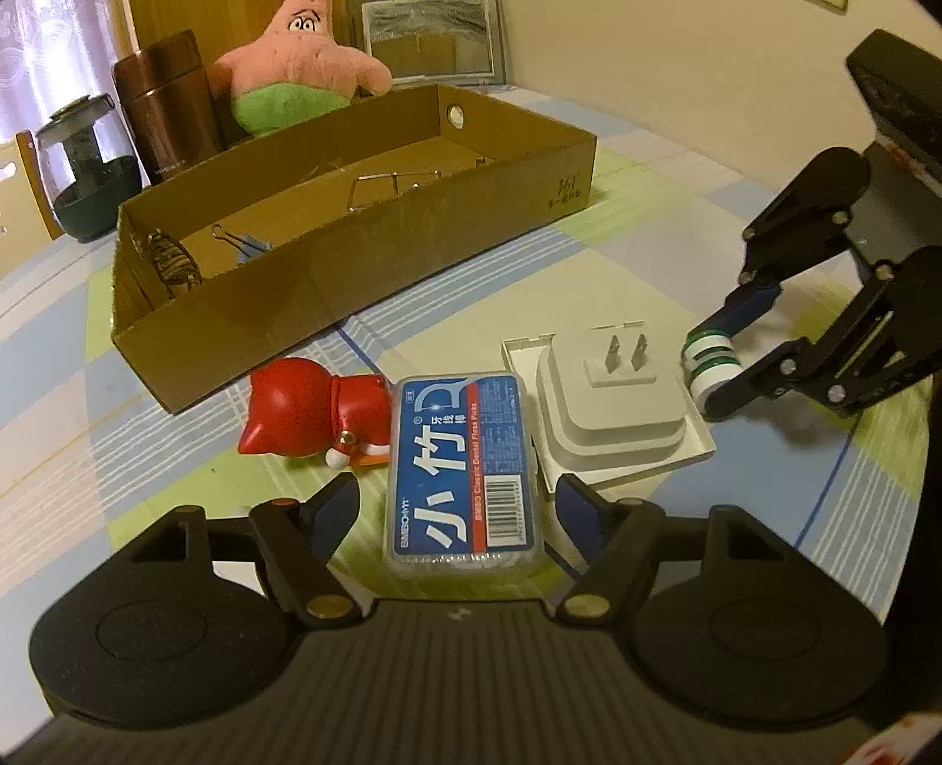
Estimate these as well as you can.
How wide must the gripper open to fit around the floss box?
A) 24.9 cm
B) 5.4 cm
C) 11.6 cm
B) 5.4 cm
